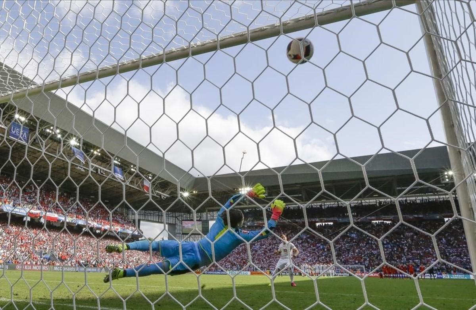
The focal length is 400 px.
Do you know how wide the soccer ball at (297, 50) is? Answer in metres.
0.24

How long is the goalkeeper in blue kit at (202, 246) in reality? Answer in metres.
2.18

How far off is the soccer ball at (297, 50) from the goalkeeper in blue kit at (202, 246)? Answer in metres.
2.42

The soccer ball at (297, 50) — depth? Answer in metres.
3.67

